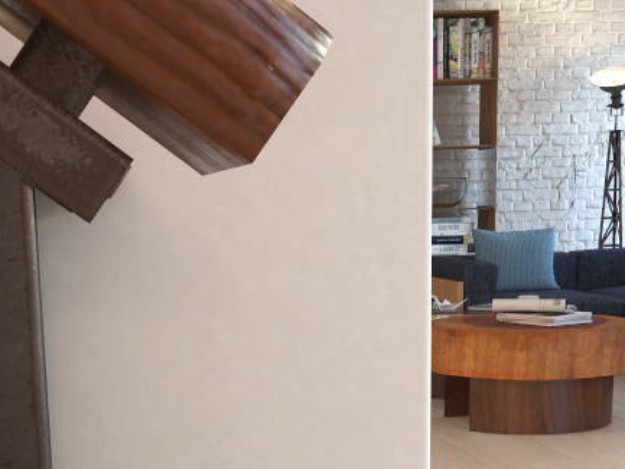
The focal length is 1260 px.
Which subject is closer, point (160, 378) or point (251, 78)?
point (251, 78)

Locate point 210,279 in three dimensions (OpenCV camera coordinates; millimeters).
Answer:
(-104, 45, 1290)

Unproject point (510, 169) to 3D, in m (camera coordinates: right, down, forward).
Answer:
(1.38, -0.42, 9.23)

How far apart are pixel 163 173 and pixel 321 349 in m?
0.24

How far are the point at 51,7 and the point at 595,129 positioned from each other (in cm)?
931

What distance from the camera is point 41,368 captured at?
1.16 metres

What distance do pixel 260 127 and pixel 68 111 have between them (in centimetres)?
4

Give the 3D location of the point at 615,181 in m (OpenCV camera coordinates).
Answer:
(2.07, -0.33, 9.06)

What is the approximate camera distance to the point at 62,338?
1262 millimetres

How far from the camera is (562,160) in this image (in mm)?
9302

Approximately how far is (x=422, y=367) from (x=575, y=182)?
8186 mm

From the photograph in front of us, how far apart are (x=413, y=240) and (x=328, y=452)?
0.24 meters

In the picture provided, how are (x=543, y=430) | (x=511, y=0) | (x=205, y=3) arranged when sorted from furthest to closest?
(x=511, y=0) > (x=543, y=430) > (x=205, y=3)

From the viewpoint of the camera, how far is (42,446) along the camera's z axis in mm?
1166

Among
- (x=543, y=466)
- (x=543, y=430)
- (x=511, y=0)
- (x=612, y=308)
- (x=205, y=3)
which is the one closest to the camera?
(x=205, y=3)

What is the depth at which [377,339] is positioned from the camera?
1.32m

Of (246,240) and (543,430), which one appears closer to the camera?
(246,240)

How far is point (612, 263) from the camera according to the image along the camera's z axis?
830 centimetres

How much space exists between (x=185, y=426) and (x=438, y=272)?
258 inches

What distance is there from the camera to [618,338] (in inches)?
214

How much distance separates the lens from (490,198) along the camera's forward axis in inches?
350

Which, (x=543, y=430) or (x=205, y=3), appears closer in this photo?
(x=205, y=3)

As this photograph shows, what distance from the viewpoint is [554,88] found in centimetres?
928
